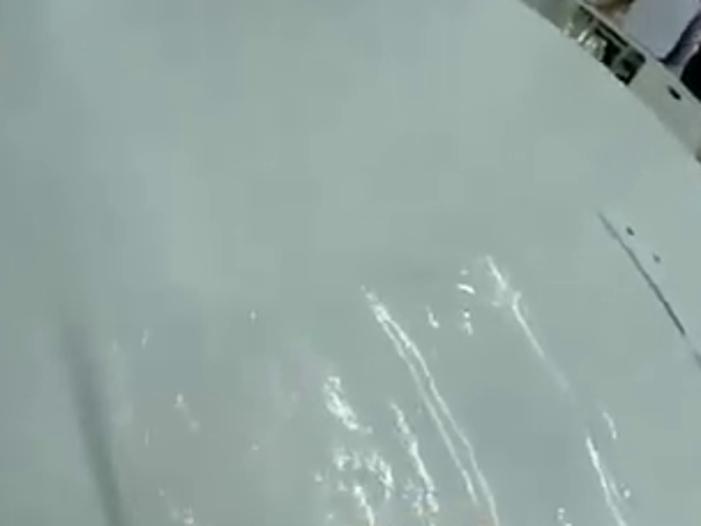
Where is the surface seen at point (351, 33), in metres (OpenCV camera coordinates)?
(0.008, -0.225, 0.442)

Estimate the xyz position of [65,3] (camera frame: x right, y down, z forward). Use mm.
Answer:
(-237, -241, 334)

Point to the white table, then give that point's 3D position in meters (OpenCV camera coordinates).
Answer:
(116, 123), at (-0.131, -0.084, 0.250)

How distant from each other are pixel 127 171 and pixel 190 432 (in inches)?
5.52

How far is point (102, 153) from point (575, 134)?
1.569ft

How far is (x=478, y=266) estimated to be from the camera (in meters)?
0.277

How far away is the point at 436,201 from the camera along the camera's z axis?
30.2 cm

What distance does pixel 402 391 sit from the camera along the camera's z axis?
205 mm

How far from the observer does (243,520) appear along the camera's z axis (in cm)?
14.7

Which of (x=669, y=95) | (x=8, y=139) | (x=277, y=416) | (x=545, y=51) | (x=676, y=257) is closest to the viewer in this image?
(x=277, y=416)

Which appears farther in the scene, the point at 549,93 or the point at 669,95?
the point at 669,95

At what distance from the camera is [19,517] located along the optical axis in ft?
0.381

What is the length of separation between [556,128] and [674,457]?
1.166 feet

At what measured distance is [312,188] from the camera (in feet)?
0.876

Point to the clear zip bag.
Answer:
(427, 400)

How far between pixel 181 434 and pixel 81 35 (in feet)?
1.025

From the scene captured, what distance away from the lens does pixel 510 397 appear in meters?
0.225

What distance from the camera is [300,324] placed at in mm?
208

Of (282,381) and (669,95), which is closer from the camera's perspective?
(282,381)
